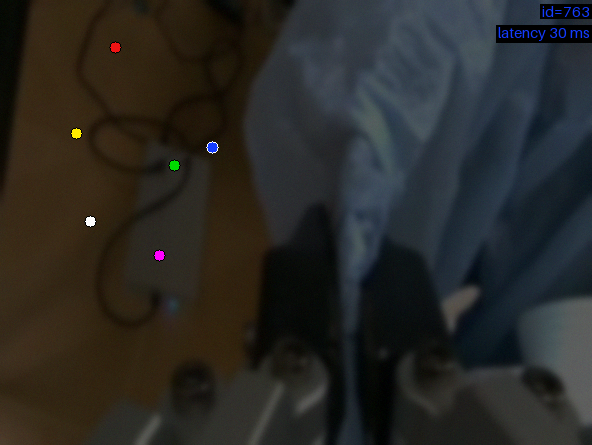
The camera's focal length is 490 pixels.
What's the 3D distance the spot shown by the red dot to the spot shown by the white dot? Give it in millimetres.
366
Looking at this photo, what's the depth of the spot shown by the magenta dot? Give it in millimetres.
910
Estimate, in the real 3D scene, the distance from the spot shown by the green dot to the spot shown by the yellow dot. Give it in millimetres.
205
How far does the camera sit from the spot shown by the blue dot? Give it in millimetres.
1124
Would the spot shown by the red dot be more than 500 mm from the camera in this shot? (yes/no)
Yes
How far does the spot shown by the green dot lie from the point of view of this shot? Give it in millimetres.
1005
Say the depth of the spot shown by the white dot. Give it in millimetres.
926
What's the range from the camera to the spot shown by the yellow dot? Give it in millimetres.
995
